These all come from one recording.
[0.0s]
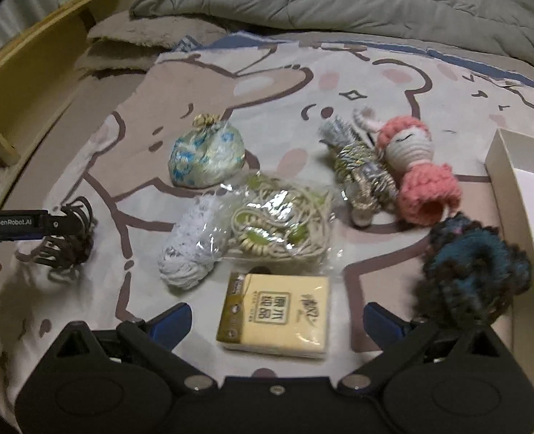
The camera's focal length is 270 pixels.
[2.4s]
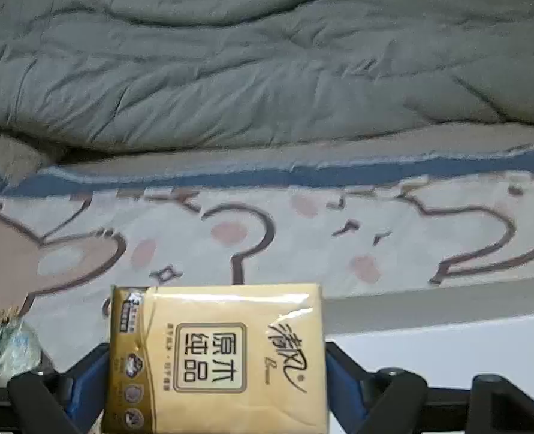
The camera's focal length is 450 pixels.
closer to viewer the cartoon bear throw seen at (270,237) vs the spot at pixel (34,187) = cartoon bear throw seen at (270,237)
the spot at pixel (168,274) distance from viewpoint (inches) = 19.4
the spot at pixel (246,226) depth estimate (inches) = 21.7
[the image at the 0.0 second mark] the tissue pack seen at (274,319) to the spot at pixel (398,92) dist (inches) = 13.1
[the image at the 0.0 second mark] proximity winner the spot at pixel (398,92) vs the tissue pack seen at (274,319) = tissue pack seen at (274,319)
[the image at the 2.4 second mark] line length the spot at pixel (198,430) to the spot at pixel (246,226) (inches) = 17.5
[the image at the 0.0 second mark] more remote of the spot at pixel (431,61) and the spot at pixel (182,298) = spot at pixel (431,61)
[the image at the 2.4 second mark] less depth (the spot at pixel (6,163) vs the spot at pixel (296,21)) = spot at pixel (6,163)
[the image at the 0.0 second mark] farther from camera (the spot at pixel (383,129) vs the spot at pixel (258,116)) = spot at pixel (258,116)
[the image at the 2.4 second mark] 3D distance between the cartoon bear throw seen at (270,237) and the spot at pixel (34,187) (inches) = 15.6
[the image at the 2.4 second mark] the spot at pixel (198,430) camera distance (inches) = 4.3
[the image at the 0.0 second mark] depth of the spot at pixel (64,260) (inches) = 9.7
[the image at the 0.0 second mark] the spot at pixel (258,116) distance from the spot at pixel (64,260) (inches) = 11.9
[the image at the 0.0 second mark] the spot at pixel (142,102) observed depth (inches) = 17.0
